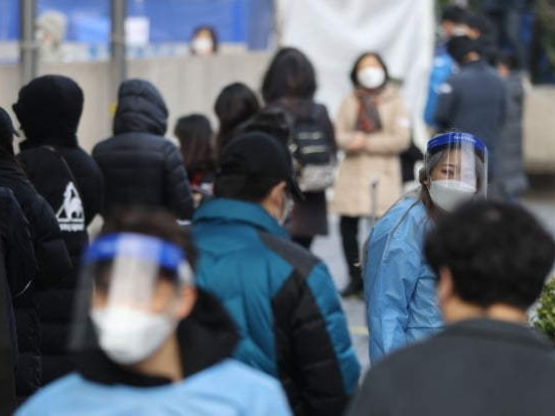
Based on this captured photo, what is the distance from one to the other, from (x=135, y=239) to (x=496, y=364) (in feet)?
2.42

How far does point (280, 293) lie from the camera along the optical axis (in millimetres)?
7993

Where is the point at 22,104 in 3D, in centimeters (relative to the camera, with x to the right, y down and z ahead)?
(-112, -46, 1303)

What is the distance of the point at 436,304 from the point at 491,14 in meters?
27.3

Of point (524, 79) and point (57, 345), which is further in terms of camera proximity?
point (524, 79)

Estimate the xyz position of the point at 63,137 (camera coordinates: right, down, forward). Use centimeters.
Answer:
(-95, -31, 1323)

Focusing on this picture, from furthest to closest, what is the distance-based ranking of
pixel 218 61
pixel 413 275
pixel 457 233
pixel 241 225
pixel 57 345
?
1. pixel 218 61
2. pixel 57 345
3. pixel 413 275
4. pixel 241 225
5. pixel 457 233

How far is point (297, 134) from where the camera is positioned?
720 inches

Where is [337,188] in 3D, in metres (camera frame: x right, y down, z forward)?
(0.42, -0.13, 20.59)

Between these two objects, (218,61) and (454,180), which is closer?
(454,180)

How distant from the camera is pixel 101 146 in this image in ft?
50.2

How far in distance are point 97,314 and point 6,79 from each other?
39.6 ft

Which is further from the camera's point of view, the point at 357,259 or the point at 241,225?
the point at 357,259

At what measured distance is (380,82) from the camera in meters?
19.9

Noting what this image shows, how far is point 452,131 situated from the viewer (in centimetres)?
1059

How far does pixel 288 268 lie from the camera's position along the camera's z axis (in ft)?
26.3

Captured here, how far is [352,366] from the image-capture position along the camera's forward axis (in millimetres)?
8116

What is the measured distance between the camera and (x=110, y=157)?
50.0 feet

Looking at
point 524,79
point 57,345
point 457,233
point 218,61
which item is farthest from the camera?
point 524,79

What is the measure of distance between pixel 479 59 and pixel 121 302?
16.9 m

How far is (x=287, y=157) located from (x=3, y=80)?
28.7ft

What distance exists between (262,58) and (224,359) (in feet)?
61.4

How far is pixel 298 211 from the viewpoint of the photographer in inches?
743
